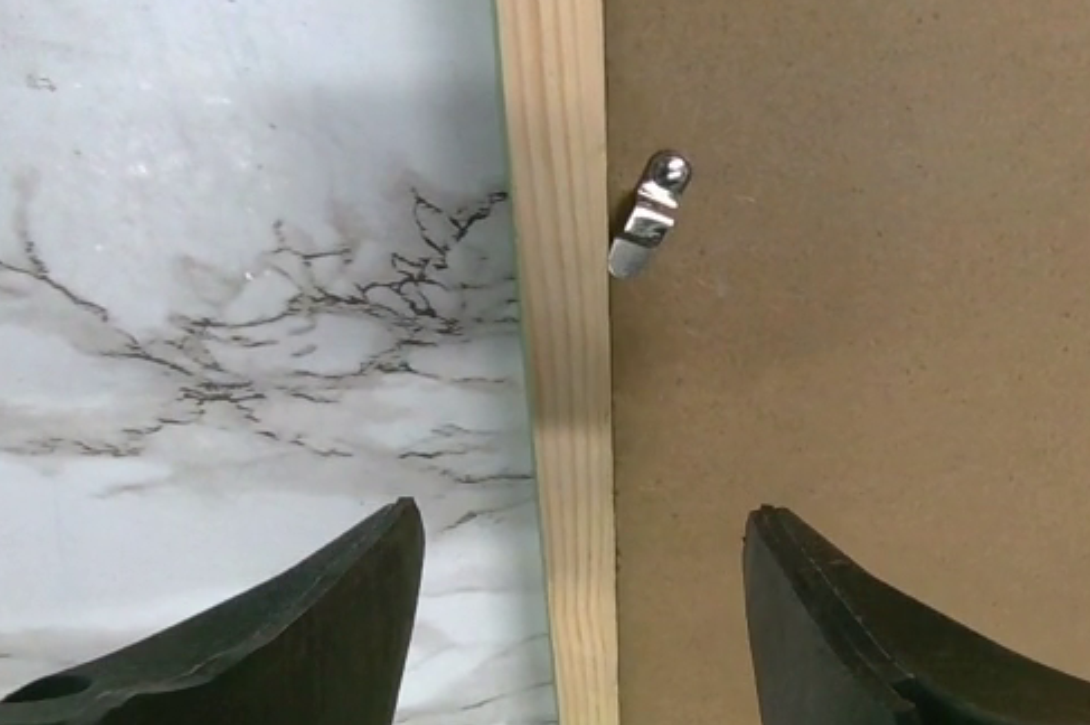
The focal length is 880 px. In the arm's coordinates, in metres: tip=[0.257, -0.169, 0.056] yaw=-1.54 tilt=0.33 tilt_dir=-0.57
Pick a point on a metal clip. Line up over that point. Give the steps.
Metal clip: pixel (661, 184)
Where the gripper would land: (570, 452)
Error right in the picture ≈ 0.019 m
Error up in the picture ≈ 0.046 m
Picture right, in the arm's axes = (cos(yaw), sin(yaw)) = (cos(-1.54), sin(-1.54)) = (0.031, -1.000)
Picture up, in the arm's axes = (-sin(yaw), cos(yaw)) = (1.000, 0.031)
Move = error right · picture right + error up · picture up = 0.019 · (0.031, -1.000) + 0.046 · (1.000, 0.031) = (0.047, -0.018) m
Goal = tip + move = (0.257, -0.169) + (0.047, -0.018) = (0.304, -0.187) m
Length of the move = √(0.047² + (-0.018)²) = 0.050 m
Lined up already (within 0.02 m)? 0.050 ≥ 0.02, so no
